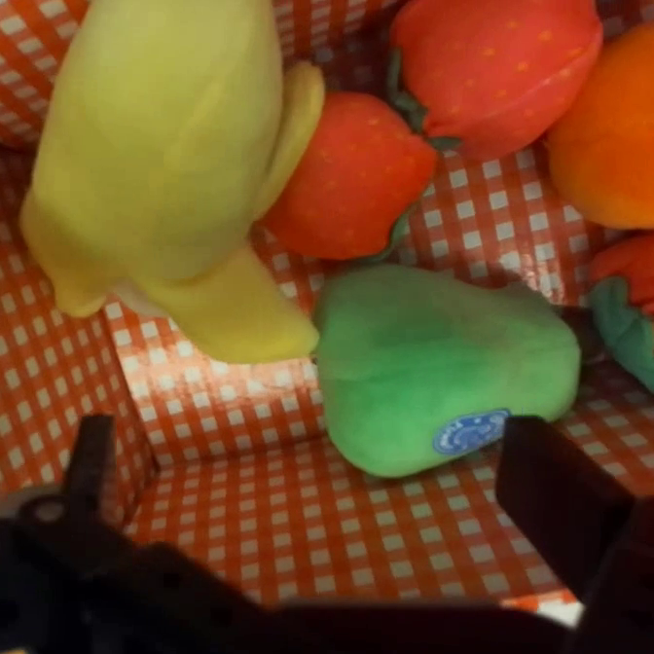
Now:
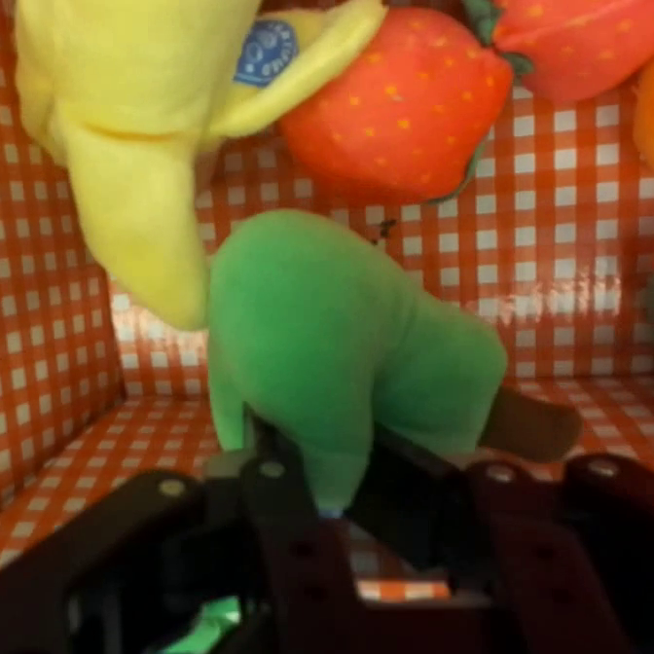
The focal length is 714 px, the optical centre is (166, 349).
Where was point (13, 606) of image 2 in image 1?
on the gripper
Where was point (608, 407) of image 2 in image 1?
[579, 405]
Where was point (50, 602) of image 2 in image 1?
on the gripper
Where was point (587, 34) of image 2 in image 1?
[498, 126]
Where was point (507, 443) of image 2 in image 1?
hidden
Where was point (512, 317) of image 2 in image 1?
hidden
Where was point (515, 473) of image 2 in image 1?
on the gripper
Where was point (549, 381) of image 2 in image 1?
hidden
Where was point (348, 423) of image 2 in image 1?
moved
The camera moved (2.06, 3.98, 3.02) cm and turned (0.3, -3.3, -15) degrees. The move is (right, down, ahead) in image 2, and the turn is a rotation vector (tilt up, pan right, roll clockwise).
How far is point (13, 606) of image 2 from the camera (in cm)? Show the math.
Match in image 1: it moves with the camera, so can't triangulate
Depth ≈ 9.3 cm
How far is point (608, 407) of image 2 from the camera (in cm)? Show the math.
Match in image 1: (579, 405)
Lens distortion: small
Without the rotation = (579, 405) rotated by (-0.3, 3.3, 15) degrees = (605, 525)
Disparity in y = 525 - 407 = 118 px
Pixels from centre = 525 - 349 = 176 px
Depth = (focal length · move down - pixels from centre · move ahead) / disparity = (714 · 3.98 - 176 · 3.02) / 118 = (2841.72 - 531.52) / 118 = 2310.2 / 118 = 19.6 cm
